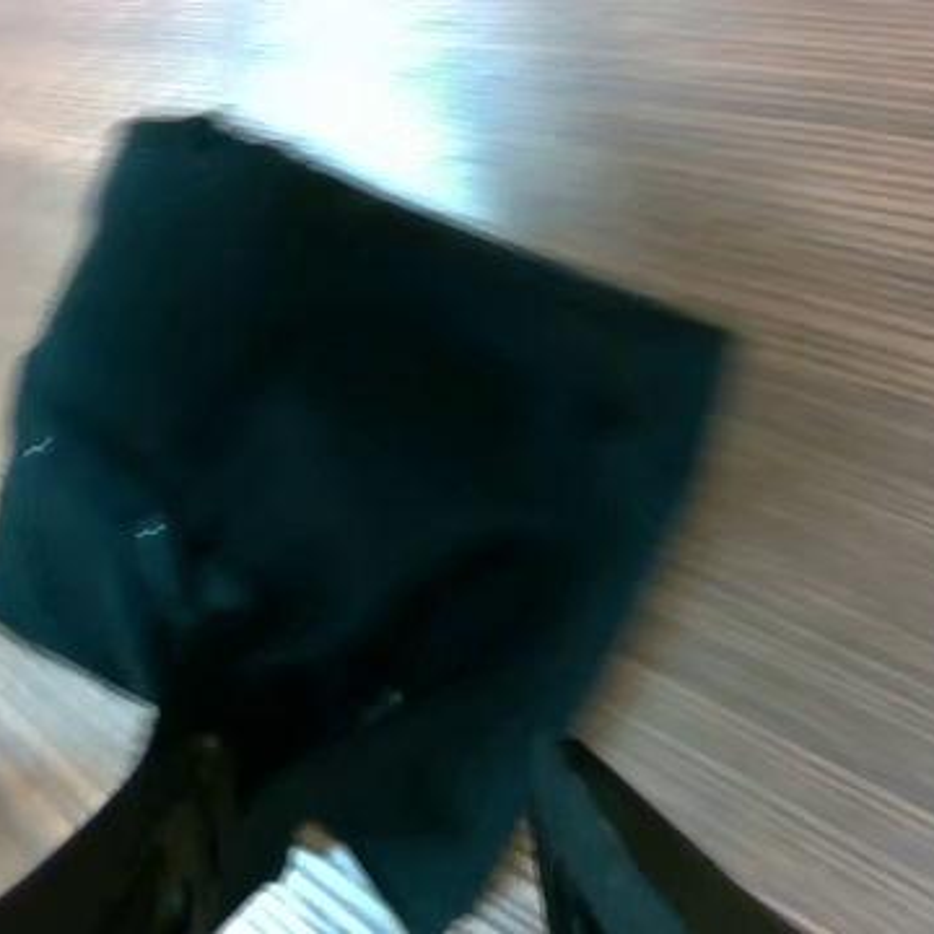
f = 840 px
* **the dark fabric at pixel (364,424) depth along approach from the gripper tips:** 12.9 centimeters
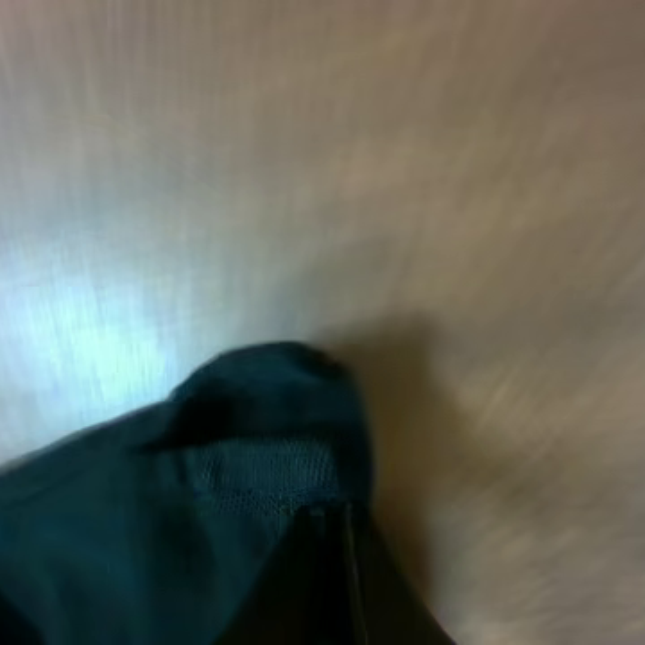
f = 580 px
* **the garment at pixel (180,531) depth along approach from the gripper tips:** 2.9 centimeters
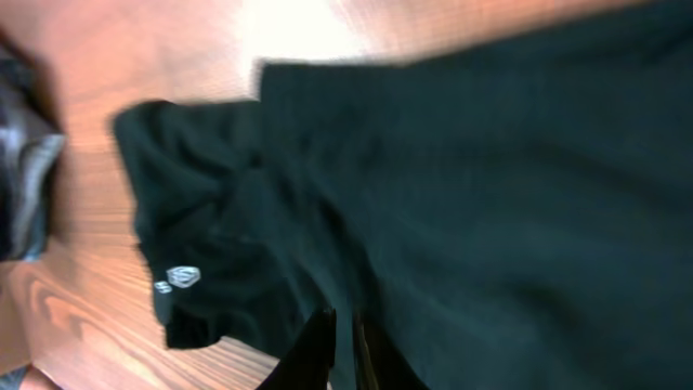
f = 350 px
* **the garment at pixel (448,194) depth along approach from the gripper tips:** 7.0 centimeters
